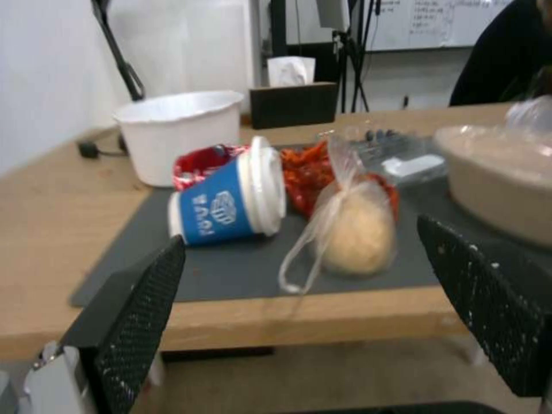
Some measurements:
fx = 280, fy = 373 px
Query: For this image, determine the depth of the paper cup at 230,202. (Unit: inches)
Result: 12.0
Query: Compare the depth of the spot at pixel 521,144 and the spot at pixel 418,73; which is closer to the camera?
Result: spot at pixel 521,144
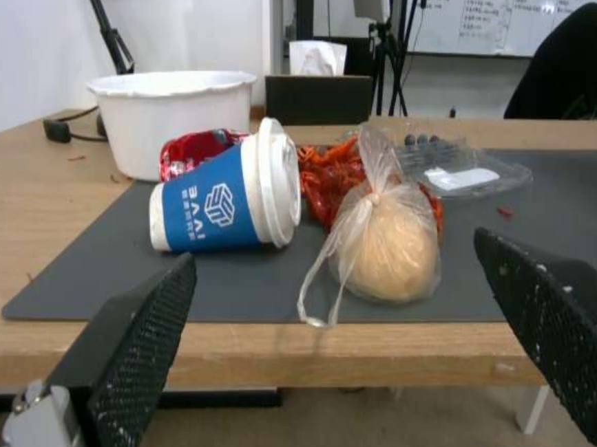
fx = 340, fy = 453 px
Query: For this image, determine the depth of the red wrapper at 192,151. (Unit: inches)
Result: 14.3
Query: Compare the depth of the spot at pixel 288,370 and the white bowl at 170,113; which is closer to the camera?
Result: spot at pixel 288,370
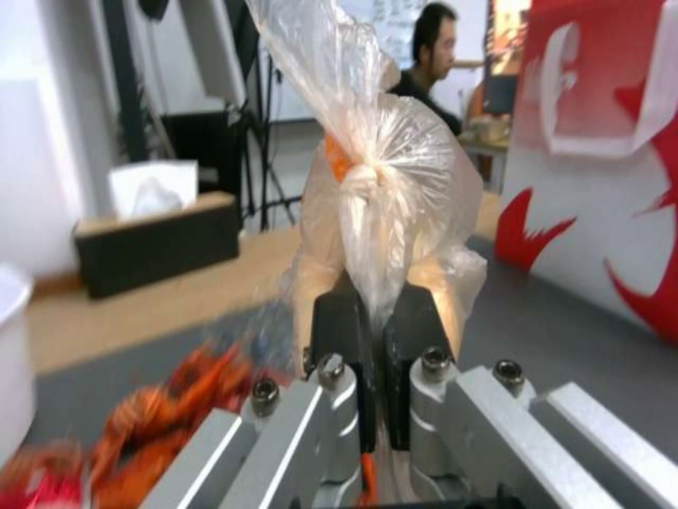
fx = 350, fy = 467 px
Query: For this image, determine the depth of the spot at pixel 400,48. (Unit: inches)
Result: 109.2
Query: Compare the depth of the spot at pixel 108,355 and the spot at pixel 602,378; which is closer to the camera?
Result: spot at pixel 602,378
